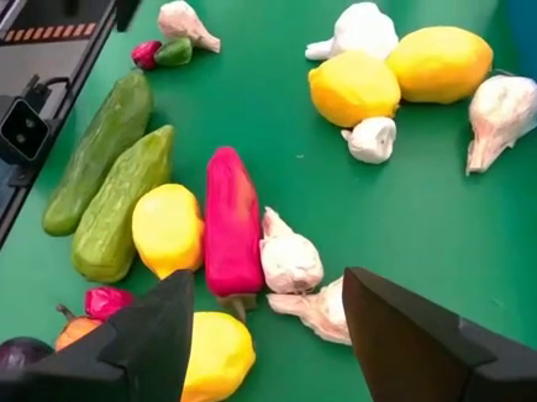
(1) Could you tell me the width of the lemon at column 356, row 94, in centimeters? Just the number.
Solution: 5.7
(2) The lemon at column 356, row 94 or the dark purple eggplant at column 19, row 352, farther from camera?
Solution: lemon
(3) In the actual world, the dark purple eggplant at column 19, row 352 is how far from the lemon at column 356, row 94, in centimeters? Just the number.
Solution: 27.7
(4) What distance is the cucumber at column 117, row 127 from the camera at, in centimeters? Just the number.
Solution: 32.2
